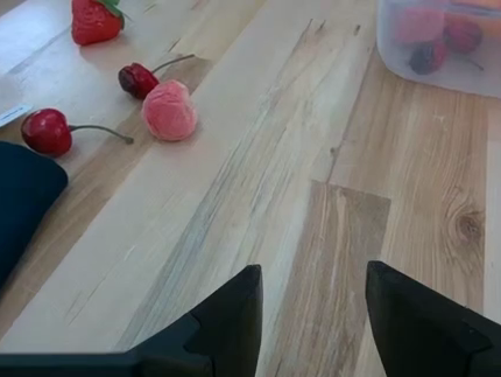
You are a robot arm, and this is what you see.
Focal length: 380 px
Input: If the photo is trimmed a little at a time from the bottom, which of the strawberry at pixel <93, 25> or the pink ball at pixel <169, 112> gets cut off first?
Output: the pink ball
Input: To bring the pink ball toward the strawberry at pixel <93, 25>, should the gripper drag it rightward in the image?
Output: no
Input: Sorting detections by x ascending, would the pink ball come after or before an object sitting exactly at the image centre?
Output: before
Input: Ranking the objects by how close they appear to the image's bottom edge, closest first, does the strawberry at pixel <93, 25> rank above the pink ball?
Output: no
